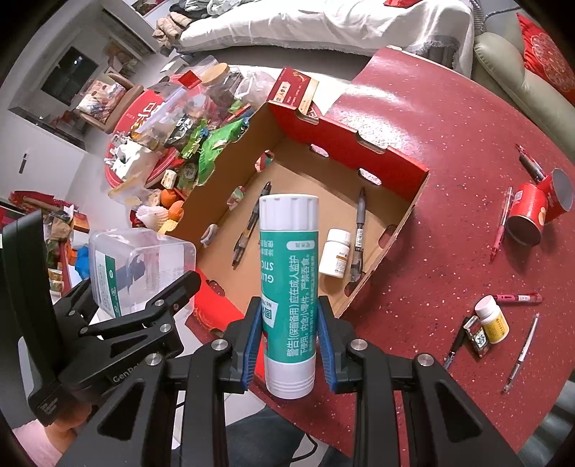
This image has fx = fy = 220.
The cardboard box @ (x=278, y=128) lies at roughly 33 centimetres from the camera.
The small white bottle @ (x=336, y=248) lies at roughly 26 centimetres from the camera.
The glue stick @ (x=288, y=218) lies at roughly 10 centimetres from the camera.
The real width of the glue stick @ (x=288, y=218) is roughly 3 centimetres.
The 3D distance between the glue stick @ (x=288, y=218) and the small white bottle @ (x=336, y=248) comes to 18 centimetres.
